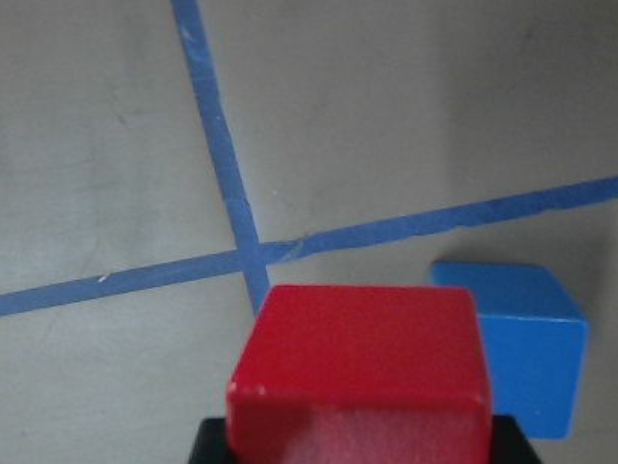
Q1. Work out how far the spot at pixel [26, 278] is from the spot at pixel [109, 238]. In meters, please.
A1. 0.042

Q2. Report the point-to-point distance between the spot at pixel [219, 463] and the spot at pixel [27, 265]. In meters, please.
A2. 0.195

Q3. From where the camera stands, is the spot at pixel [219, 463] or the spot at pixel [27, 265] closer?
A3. spot at pixel [219, 463]

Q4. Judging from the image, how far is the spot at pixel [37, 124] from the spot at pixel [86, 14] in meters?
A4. 0.049

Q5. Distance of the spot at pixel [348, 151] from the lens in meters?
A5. 0.276

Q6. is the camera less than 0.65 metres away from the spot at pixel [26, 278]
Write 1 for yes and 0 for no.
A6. 1

